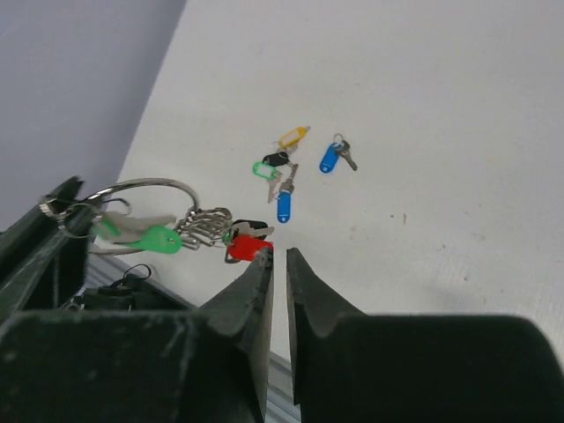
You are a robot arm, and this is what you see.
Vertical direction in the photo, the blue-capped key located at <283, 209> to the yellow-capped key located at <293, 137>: up.
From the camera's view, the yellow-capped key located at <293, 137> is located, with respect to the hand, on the right.
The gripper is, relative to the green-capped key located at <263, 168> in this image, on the right.
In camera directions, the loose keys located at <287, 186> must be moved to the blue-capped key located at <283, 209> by 7 millimeters to the left, 35 millimeters down and 7 millimeters back.
